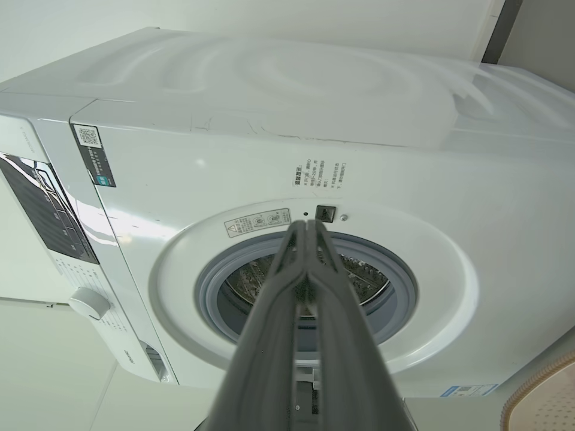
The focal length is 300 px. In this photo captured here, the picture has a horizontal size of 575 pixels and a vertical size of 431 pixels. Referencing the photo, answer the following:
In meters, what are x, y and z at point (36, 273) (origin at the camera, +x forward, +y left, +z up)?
(1.258, 1.050, -0.244)

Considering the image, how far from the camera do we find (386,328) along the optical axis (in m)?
0.502

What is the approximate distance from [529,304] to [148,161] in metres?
0.540

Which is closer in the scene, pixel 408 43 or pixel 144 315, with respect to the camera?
pixel 144 315

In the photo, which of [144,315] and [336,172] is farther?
[144,315]

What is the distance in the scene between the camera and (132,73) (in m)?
0.364

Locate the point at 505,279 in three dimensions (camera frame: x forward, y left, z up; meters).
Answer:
(0.377, -0.291, -0.085)

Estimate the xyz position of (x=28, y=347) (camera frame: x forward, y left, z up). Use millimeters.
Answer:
(1237, 1074, -548)

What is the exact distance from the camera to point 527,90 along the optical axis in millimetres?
491

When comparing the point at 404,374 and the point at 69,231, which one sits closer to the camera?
the point at 69,231

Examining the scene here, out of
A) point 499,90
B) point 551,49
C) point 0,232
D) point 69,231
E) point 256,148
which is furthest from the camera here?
point 0,232

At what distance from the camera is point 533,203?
0.297 metres

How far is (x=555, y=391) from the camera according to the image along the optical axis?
1.320 feet

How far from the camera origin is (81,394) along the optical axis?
1114 millimetres

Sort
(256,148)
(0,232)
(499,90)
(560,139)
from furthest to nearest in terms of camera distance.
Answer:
(0,232), (499,90), (560,139), (256,148)

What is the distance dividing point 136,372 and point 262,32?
2.708ft

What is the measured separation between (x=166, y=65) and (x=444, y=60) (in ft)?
2.021

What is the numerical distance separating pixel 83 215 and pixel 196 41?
0.392m

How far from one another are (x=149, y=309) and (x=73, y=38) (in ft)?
2.327

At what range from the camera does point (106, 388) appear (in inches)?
44.66

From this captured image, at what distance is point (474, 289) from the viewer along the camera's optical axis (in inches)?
15.63

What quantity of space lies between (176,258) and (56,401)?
3.847 feet

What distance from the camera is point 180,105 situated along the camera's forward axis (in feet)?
0.995
